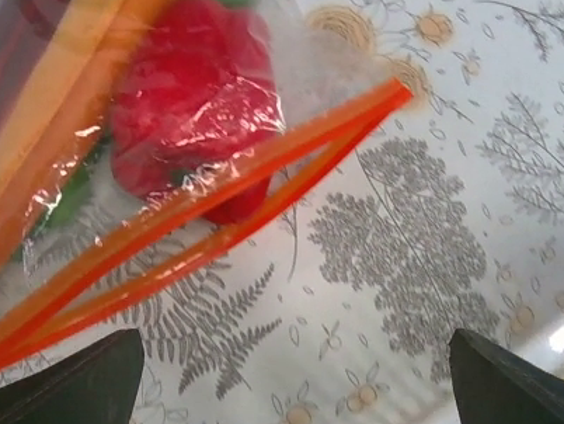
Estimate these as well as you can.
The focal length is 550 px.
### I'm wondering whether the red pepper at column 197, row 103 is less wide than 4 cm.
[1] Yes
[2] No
2

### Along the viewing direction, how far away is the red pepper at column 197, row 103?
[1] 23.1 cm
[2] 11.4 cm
1

